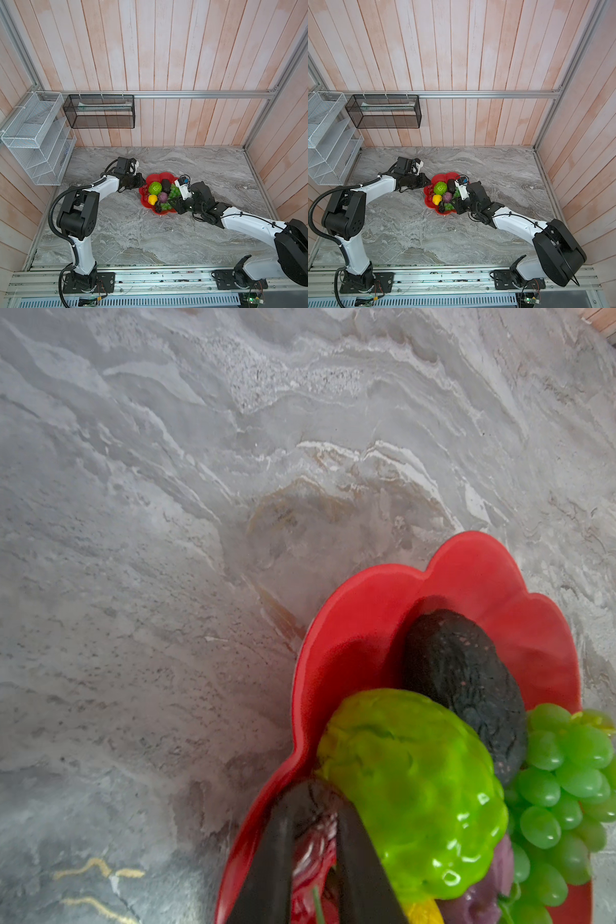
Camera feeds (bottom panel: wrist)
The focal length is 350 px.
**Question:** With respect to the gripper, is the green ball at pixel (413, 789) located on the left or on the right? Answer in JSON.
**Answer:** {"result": "right"}

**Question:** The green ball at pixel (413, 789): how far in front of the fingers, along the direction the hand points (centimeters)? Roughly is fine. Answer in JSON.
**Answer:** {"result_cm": 2}

